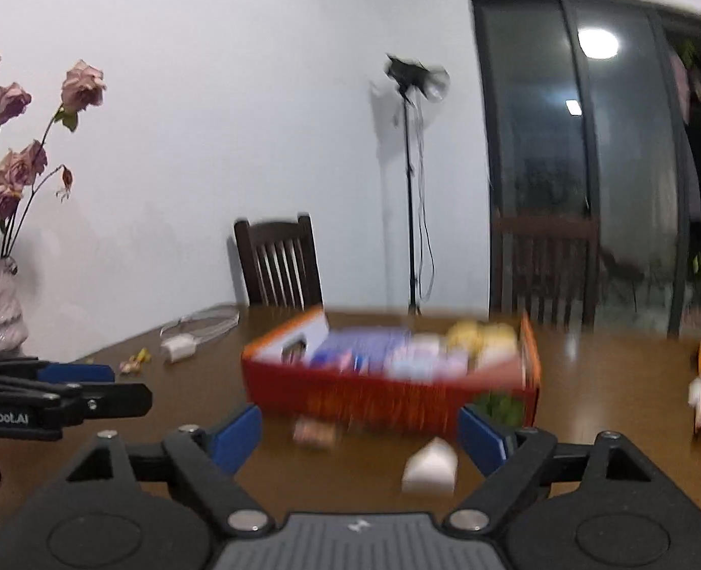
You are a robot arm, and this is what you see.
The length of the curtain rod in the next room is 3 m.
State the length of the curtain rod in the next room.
3 m
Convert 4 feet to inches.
48 inches
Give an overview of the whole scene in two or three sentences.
An open red and orange box full of colorful items sits on a brown table, with a couple of small objects in front of it and a white cable to the left. Dark wooden chairs stand around the table, and a vase of dusky pink flowers is at the left edge. Behind them are a white wall, a lamp on a tall black stand and dark-framed glass doors.
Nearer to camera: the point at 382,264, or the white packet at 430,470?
The white packet at 430,470
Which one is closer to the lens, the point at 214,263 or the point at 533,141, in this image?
The point at 214,263
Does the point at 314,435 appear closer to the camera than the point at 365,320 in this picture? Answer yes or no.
Yes
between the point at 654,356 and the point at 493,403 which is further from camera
The point at 654,356
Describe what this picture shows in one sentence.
A robot gripper with blue-padded jaws faces a brown table holding an open red box filled with assorted items.
